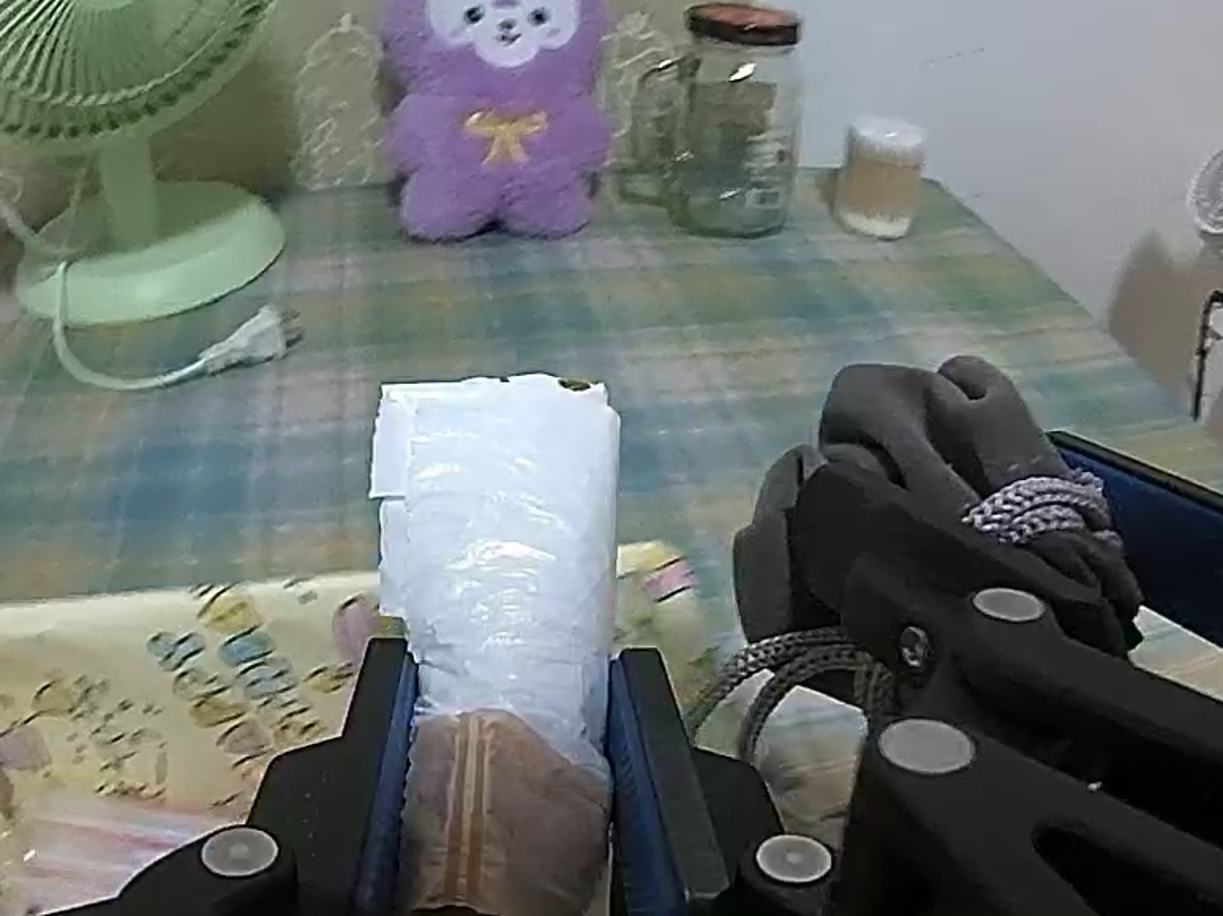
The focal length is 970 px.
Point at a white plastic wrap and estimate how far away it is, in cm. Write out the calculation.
Location: (487, 473)
Edge pixels: (381, 570), (612, 577)
Apparent size = sqrt((612 - 381)**2 + (577 - 570)**2) = 231 px
Physical size ~ 2.9 cm
Distance = focal length * physical size / apparent size = 970 * 2.9 / 231 = 12.2 cm
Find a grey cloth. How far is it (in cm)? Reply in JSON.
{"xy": [952, 436], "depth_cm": 12.3}
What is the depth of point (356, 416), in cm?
44.3
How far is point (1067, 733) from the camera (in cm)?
6.8
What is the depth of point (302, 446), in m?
0.425
